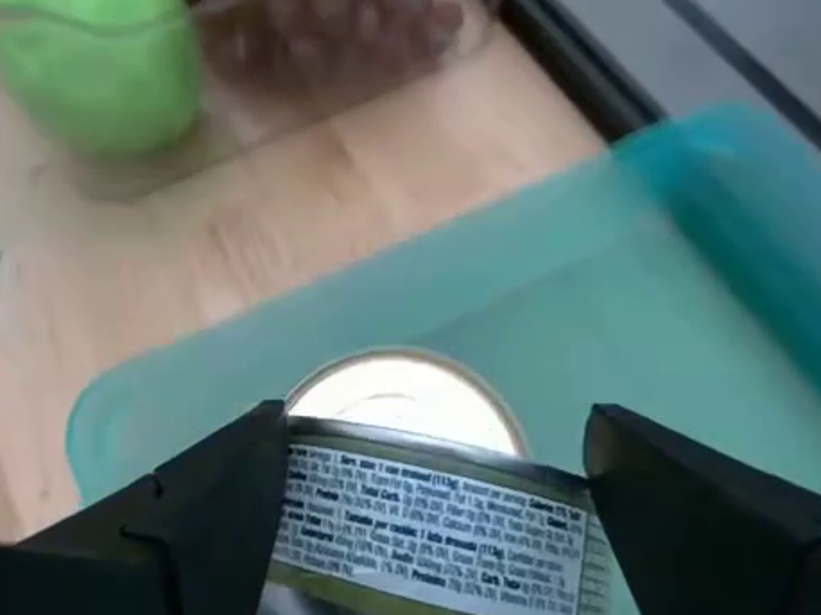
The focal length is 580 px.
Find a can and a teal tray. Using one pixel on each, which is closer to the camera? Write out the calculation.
Can: at (443, 547), depth ≈ 9.1 cm
Teal tray: at (674, 285), depth ≈ 23.7 cm
Compare the depths: 9.1 < 23.7
Closer: can
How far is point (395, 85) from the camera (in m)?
0.283
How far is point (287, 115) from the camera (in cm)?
27.4
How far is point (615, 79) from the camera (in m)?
0.268
